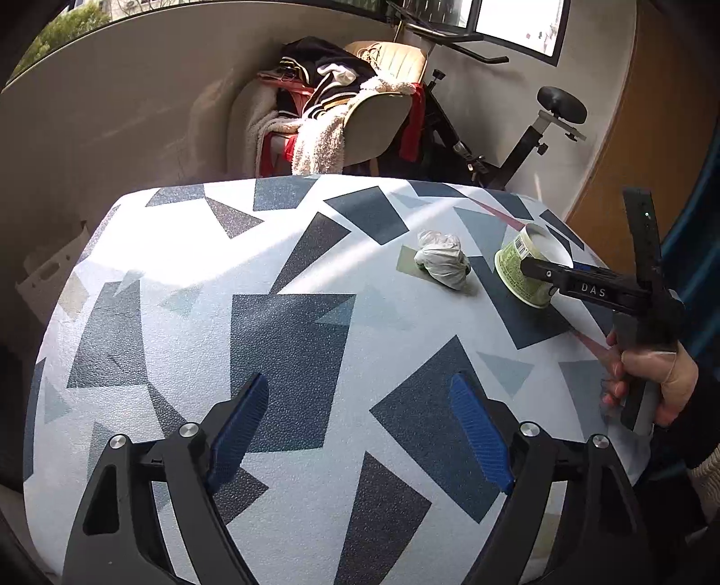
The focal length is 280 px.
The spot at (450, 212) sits 16.3 inches from the camera.
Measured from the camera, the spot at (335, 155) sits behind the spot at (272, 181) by 9.7 inches.
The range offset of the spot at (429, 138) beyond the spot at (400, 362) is 31.7 inches.
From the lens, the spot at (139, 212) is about 12.5 inches away.
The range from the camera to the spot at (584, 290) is 6.5 inches.
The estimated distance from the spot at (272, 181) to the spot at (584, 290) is 17.6 inches.
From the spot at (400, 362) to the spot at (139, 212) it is 16.9 inches.
